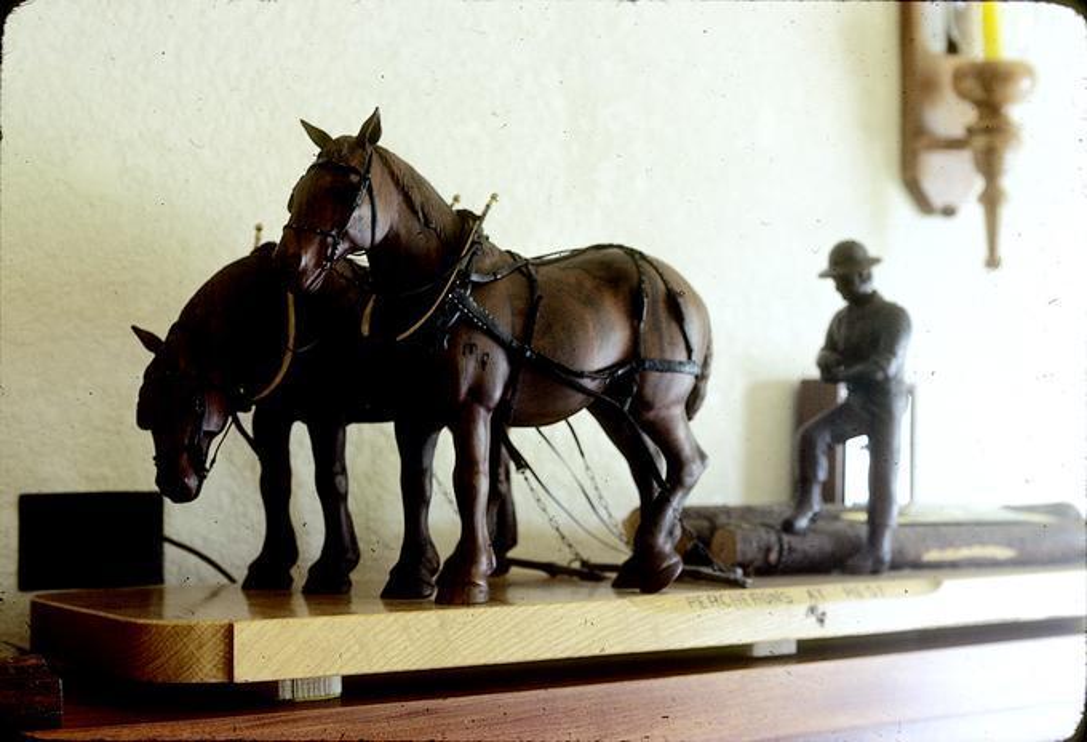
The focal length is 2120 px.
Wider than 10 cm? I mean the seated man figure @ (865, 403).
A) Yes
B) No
B)
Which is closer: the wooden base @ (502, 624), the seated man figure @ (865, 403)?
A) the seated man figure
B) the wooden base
B)
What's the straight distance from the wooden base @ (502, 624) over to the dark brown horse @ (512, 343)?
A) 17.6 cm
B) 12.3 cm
A)
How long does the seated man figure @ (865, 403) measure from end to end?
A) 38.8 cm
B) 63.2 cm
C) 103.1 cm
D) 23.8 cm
D)
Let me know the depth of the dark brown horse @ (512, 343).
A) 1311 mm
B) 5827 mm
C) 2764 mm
A)
